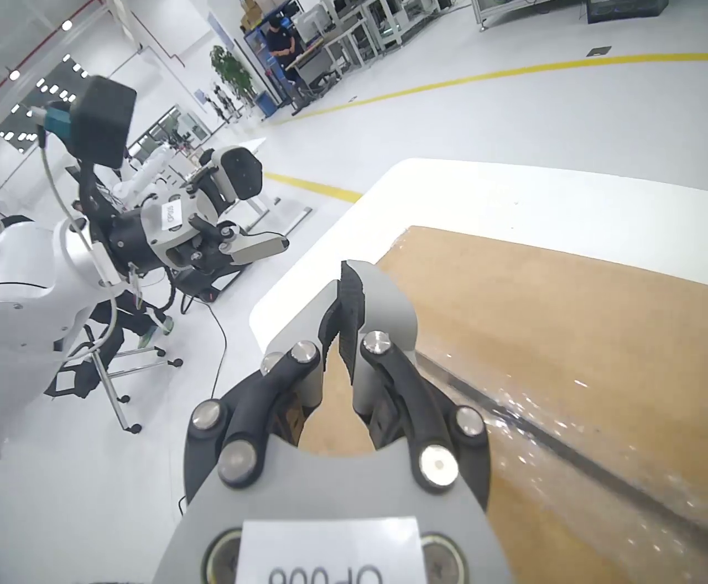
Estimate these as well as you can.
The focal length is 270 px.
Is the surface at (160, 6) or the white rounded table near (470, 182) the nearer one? the white rounded table near (470, 182)
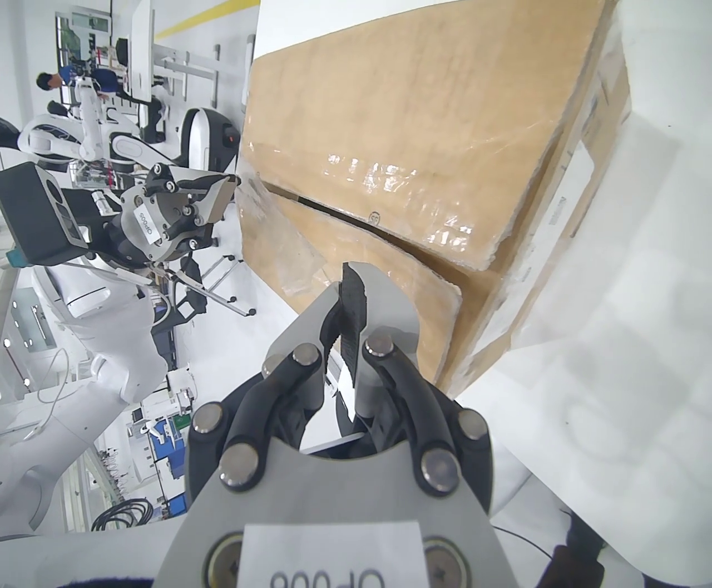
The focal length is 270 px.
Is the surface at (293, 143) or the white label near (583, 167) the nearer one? the white label near (583, 167)
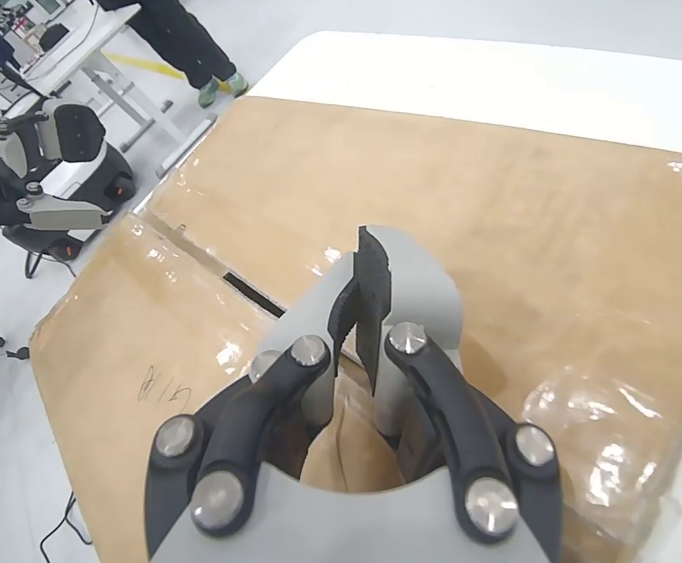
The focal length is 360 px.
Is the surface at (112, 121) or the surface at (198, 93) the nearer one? the surface at (198, 93)
